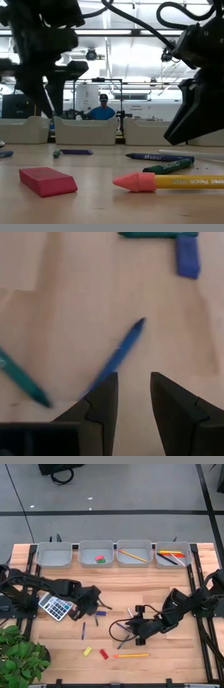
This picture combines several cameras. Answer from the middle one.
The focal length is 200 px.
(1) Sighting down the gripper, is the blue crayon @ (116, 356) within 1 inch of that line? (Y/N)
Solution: Y
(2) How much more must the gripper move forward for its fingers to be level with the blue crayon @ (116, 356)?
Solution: 1 inch
